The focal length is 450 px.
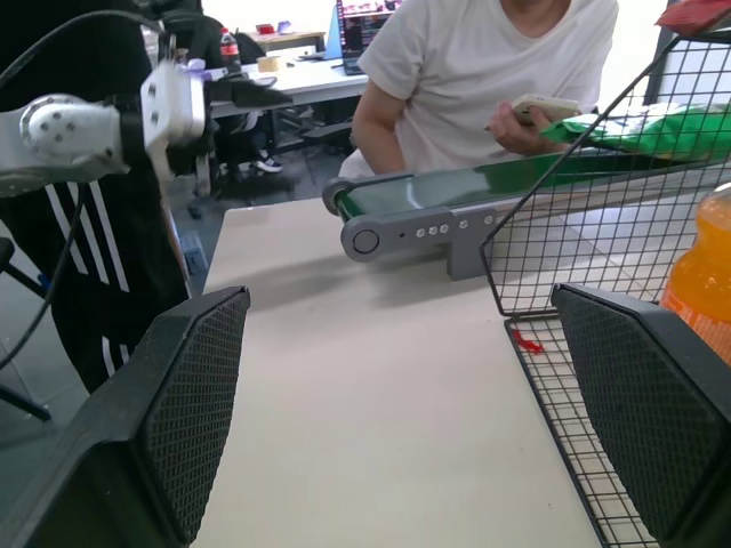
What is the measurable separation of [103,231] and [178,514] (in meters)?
0.734

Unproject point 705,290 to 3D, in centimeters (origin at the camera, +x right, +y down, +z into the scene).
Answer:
(19.4, 1.0, 25.3)

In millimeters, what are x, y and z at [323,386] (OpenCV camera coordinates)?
(-27, 80, 319)

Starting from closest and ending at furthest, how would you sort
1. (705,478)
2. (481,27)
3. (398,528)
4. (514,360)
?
(705,478), (398,528), (514,360), (481,27)

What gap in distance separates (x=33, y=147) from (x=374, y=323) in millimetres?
299

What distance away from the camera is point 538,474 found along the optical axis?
0.818 ft

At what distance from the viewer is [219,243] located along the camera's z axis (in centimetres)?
53.3

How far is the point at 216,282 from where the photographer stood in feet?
1.488

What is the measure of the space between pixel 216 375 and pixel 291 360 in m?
0.274

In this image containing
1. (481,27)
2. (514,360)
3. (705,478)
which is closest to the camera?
(705,478)

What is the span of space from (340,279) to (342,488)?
22.2 cm

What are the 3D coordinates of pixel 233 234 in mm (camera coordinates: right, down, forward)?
(-156, -47, 550)

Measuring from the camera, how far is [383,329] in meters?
0.370

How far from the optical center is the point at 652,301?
1.219ft

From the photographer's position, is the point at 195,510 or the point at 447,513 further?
the point at 447,513

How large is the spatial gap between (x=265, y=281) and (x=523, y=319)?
0.243m

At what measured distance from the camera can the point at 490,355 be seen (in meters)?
0.332

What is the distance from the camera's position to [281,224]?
56.4 centimetres

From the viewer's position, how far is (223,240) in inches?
21.22

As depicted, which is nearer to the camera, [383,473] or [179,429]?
[179,429]

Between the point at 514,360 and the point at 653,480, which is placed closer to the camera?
the point at 653,480

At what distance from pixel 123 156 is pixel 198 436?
1.155ft

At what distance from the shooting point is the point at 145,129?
0.334 metres
